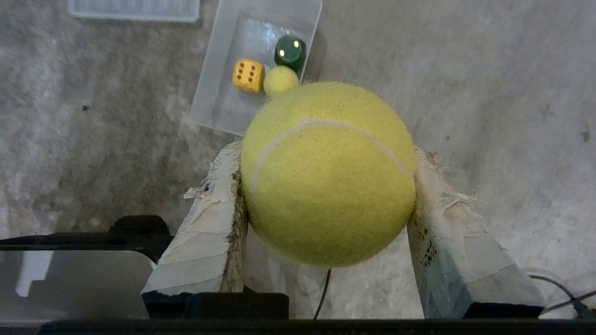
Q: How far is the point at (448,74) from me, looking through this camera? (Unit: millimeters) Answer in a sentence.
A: I'd estimate 580 mm.
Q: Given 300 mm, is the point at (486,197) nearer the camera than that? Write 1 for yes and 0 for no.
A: 0
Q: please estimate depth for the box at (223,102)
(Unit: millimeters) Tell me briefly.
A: 609 mm or so.
